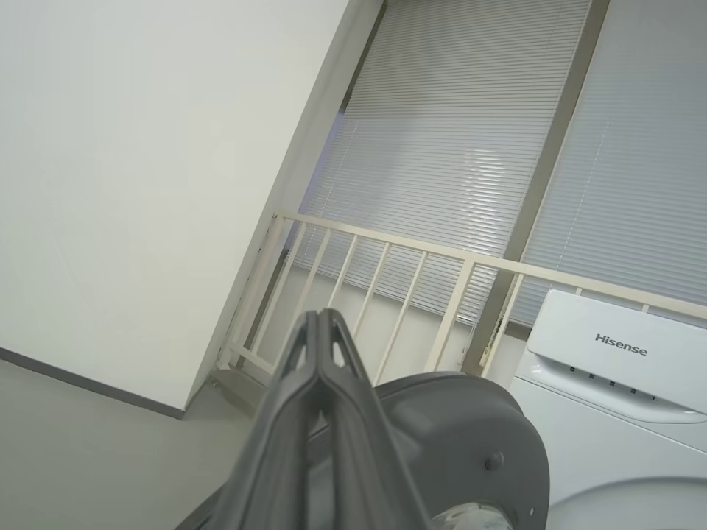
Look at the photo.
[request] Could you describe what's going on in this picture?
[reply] The view is tilted, looking past a dark gray gripper toward a pale railing and tall windows with closed blinds. A white Hisense appliance stands on the right, and a plain white wall fills much of the left side.
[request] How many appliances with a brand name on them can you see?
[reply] Just one.
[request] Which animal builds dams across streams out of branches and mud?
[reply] Beavers build dams across streams using branches and mud.
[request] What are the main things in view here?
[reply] Gripper, railing, window blinds, white Hisense appliance, white wall, floor
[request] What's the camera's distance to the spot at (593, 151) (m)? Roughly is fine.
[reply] Around 1.1 metres.
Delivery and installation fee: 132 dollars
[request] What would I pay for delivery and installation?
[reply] Delivery and installation would cost 132 dollars.
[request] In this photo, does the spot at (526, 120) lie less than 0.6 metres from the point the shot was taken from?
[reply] No.
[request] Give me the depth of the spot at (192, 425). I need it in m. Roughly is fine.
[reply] About 1.2 metres from the camera.
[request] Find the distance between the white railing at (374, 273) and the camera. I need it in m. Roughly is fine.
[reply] The depth is 1.3 metres.
